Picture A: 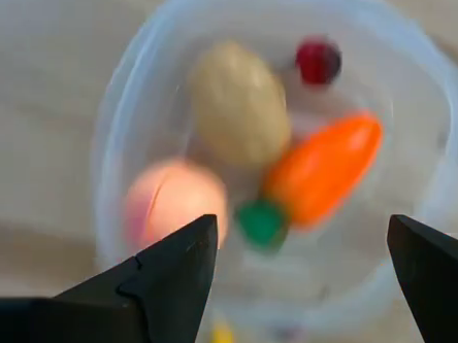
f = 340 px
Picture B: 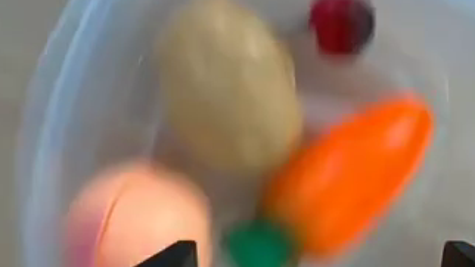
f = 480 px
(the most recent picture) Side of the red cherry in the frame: right.
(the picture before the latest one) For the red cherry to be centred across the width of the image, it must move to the left.
